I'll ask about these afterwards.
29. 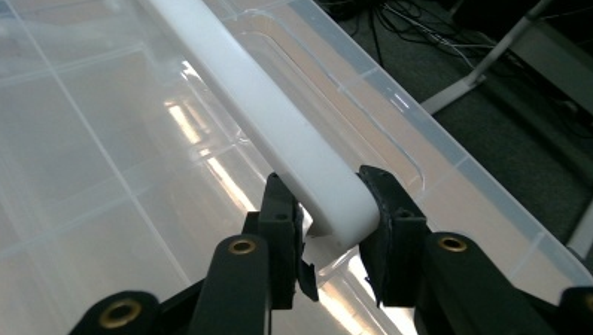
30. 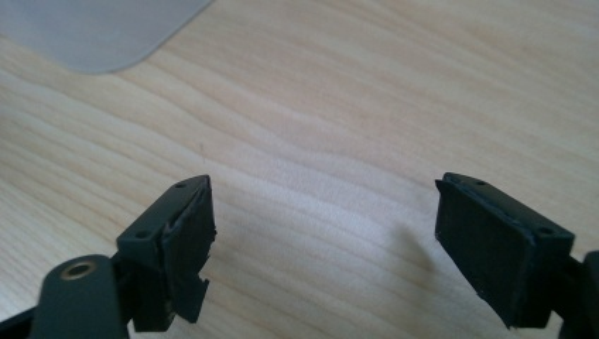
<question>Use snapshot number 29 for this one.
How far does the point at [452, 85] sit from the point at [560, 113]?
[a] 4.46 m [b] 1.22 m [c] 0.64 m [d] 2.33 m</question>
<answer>c</answer>
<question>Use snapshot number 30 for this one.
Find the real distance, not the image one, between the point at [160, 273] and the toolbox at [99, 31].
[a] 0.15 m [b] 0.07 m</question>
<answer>a</answer>
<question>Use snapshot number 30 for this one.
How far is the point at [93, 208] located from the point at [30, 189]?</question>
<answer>0.03 m</answer>
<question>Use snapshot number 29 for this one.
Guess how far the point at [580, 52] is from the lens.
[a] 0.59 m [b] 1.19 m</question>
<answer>b</answer>
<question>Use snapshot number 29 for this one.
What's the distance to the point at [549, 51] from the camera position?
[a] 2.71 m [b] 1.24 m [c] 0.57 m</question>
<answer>b</answer>
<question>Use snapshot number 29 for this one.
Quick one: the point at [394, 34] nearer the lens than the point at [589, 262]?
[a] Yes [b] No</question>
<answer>b</answer>
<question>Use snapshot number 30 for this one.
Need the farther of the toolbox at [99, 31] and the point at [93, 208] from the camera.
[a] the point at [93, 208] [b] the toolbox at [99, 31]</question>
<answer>b</answer>
